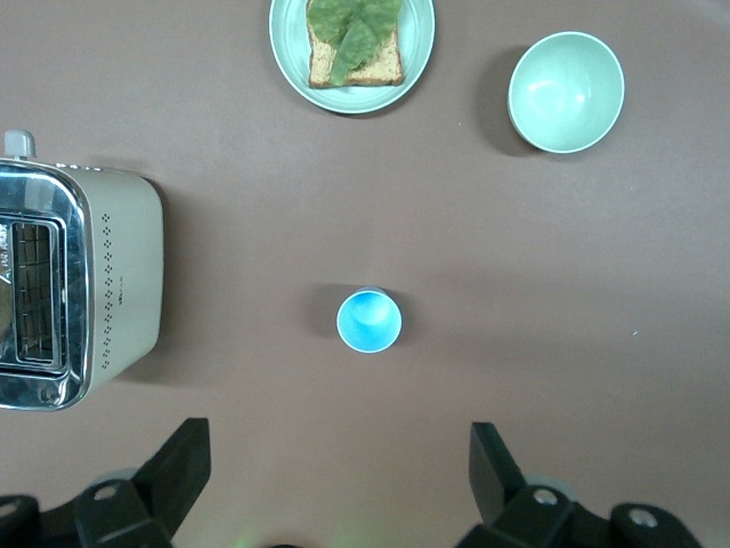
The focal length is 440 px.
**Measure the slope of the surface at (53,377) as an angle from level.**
4 degrees.

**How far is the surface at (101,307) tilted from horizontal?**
87 degrees.

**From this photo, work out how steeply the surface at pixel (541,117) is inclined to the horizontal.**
8 degrees.

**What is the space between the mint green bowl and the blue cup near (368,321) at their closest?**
26 cm.

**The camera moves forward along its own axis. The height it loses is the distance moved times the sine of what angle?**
80 degrees.

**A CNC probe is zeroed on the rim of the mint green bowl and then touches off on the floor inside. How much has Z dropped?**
3 cm.

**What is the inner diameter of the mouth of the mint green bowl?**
13 cm.

